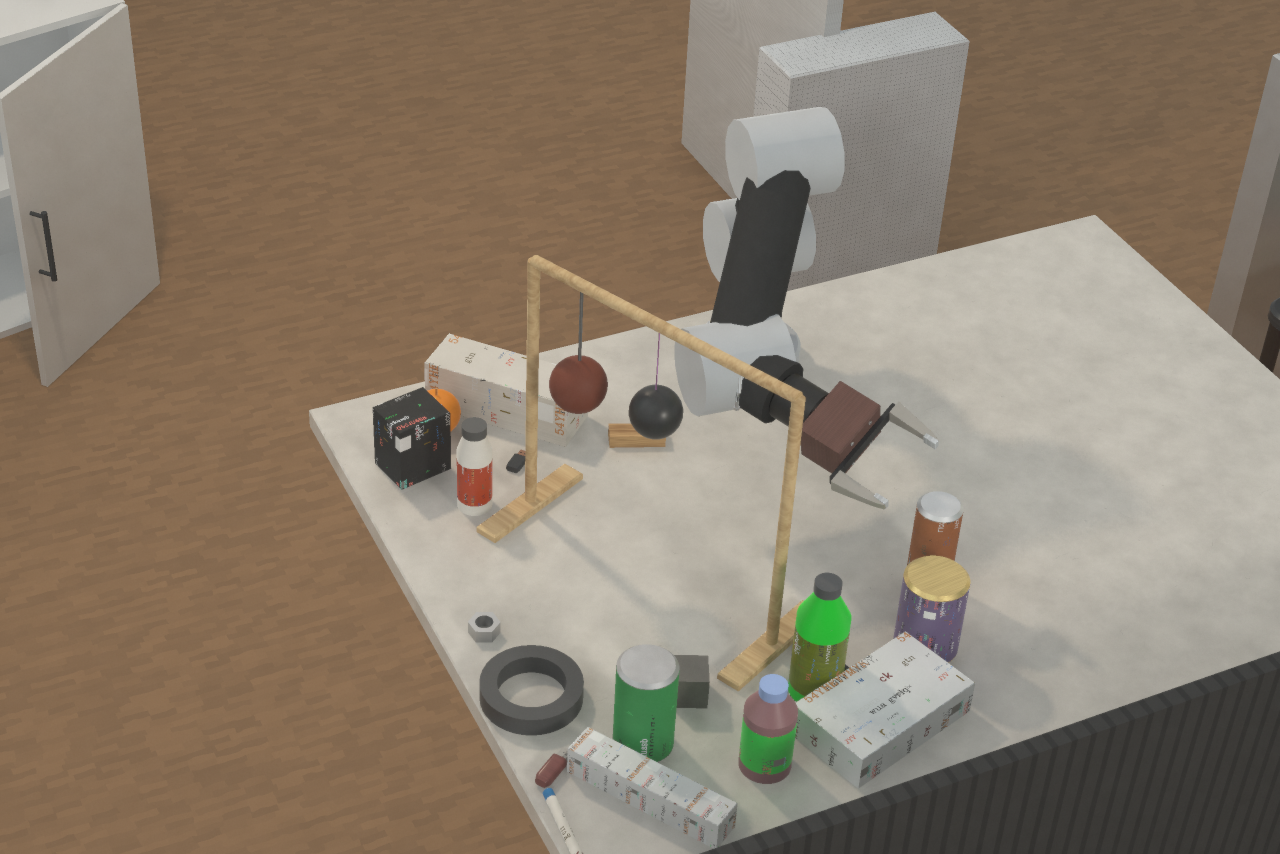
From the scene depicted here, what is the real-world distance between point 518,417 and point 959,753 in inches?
28.50

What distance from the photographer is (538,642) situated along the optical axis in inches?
96.85

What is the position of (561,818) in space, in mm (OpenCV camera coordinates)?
(-81, 403, 2245)

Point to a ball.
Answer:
(655, 412)

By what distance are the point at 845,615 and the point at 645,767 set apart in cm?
27.2

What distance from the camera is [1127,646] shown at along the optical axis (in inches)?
98.25

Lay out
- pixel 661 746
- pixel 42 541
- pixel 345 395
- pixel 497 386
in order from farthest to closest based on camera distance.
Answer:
pixel 345 395 > pixel 42 541 > pixel 497 386 > pixel 661 746

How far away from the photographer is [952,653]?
245.1 centimetres

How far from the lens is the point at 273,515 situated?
3864mm

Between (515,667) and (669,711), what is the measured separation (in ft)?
0.703

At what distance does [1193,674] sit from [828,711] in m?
0.445

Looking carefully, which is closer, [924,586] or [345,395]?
[924,586]

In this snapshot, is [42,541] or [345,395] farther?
[345,395]

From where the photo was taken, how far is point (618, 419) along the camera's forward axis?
2.780 meters

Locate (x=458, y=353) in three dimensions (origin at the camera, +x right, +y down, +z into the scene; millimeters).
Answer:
(-230, -93, 2759)

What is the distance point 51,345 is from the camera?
4.088 metres

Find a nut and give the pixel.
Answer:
(484,632)

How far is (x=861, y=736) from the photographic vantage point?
2306 mm

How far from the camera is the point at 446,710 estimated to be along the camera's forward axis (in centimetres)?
351.4
